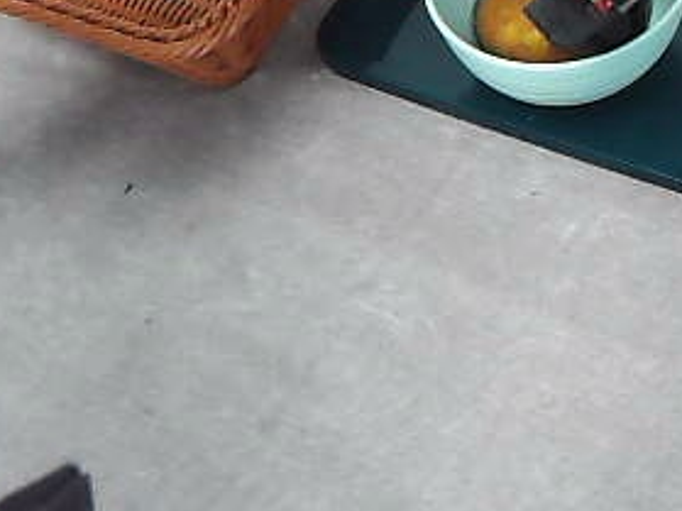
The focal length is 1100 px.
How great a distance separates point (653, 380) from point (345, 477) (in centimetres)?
12.8

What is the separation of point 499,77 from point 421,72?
0.071 m

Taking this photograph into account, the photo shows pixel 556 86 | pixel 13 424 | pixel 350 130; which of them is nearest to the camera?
pixel 556 86

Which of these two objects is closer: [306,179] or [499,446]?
[499,446]

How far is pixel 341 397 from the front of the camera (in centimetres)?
46.0

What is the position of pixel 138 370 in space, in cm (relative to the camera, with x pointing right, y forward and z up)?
(-8.6, 49.4, -4.9)

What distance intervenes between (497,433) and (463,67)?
188mm

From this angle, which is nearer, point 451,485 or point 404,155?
point 451,485

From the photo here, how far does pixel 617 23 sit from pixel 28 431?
30.6 centimetres

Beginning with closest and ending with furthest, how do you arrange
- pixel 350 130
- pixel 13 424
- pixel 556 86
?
pixel 556 86, pixel 13 424, pixel 350 130

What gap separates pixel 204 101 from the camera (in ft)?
1.854

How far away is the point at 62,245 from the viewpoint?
1.774ft

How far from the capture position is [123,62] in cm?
59.4

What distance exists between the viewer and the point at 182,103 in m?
0.568

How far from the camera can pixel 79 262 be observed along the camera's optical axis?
53.3 cm

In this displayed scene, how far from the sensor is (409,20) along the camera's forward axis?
55.2 cm

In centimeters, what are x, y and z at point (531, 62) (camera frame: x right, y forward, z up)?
(8.3, 47.8, 8.5)

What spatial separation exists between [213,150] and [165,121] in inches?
1.38

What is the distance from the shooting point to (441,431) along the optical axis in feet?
1.442

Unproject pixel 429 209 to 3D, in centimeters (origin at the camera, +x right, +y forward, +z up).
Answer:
(3.9, 49.5, 2.1)

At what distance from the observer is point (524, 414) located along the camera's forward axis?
433mm

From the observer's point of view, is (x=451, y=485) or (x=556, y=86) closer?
(x=451, y=485)

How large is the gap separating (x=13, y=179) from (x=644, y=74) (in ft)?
1.021
